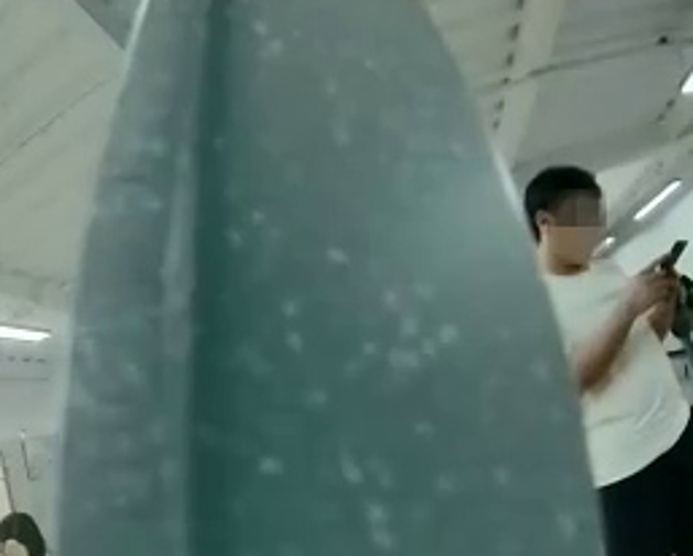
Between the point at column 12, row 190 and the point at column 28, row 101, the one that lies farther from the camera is the point at column 12, row 190.
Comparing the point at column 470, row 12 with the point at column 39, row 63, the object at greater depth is the point at column 470, row 12.
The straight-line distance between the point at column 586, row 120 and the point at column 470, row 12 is 2.09 m.
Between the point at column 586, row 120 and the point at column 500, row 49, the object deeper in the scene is the point at column 586, row 120.
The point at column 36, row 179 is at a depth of 1.94 m.
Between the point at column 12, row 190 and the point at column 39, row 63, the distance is 0.89 m.
